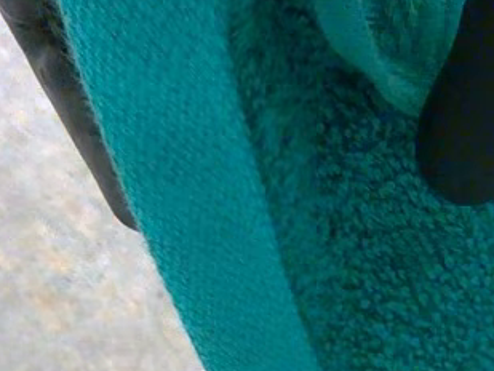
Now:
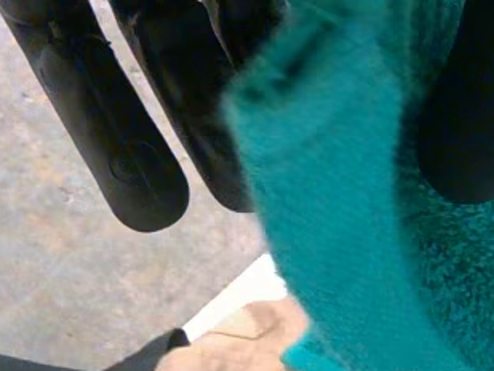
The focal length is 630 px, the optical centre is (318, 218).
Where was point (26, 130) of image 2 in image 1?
[44, 226]
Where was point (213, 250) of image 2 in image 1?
[188, 342]
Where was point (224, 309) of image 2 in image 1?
out of view
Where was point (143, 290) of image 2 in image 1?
out of view
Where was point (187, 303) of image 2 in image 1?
out of view
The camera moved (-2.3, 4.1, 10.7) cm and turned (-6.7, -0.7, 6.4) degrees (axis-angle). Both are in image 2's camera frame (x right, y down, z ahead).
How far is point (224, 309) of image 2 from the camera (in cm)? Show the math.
Match in image 1: out of view, so can't triangulate
Depth by eye ≈ 57.9 cm
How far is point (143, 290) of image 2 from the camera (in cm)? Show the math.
Match in image 1: out of view, so can't triangulate
Depth by eye ≈ 59.9 cm
